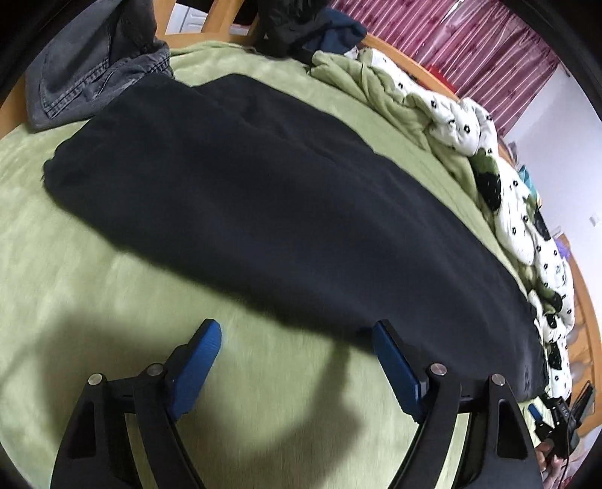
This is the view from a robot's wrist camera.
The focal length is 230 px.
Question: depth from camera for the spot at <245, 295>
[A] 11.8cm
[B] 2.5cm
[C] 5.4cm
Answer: A

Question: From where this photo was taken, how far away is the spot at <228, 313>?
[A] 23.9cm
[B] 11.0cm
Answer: B

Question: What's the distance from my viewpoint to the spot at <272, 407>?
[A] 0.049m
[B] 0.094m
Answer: B

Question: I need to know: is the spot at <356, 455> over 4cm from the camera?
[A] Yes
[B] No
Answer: A

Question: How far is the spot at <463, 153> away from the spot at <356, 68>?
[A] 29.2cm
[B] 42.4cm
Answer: B

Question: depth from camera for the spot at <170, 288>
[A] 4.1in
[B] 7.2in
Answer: A

